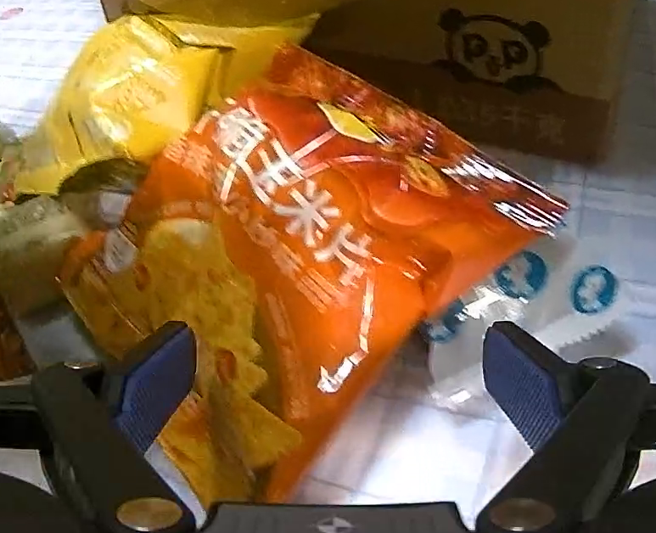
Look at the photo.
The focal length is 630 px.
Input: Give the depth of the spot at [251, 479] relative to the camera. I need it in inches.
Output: About 7 in.
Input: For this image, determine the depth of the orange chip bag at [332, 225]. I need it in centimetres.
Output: Roughly 19 cm from the viewpoint.
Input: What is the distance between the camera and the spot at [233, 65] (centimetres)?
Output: 25 cm, roughly.
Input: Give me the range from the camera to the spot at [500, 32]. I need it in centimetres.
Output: That's 24 cm.
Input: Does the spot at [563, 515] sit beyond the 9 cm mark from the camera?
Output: No.
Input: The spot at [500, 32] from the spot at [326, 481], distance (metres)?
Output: Best guess: 0.18 m.
